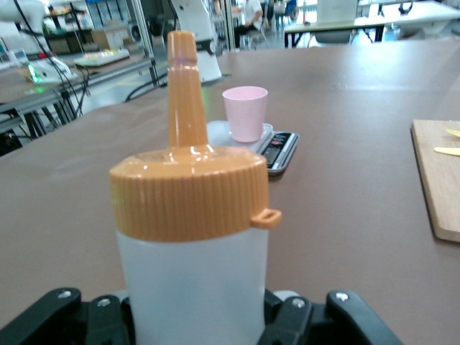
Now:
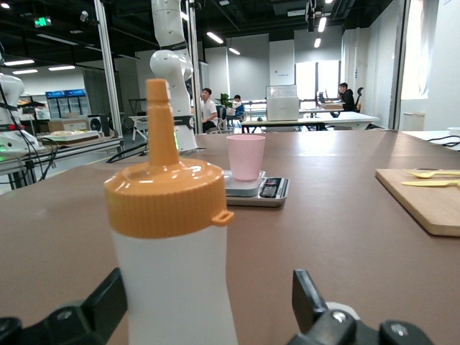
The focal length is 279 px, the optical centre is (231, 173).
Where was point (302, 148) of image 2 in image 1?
[340, 75]
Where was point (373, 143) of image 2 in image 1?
[434, 66]
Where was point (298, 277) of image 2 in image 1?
on the gripper
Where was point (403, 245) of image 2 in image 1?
[394, 251]
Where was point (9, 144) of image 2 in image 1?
[44, 74]
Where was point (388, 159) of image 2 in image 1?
[441, 98]
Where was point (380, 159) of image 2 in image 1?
[431, 96]
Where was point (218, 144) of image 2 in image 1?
[247, 69]
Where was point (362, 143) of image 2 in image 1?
[420, 66]
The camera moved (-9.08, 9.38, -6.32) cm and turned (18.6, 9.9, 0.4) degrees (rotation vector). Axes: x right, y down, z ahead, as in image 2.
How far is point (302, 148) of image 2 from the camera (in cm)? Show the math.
Same point in image 1: (340, 75)
Lens distortion: small
With the camera's turn undone = (340, 75) rotated by (-18.6, -9.9, -0.4) degrees = (282, 171)
Disparity in y = 171 − 148 = 23 px
Pixels from centre = 171 − 173 = -2 px
Depth = (focal length × move down − pixels from centre × move ahead) ÷ disparity = (279 × 9.38 − (-2) × (-6.32)) ÷ 23 = (2617.02 − 12.64) ÷ 23 = 2604.38 ÷ 23 = 113.2 cm
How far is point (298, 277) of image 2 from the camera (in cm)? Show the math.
Same point in image 1: it moves with the camera, so can't triangulate
Depth ≈ 13.6 cm
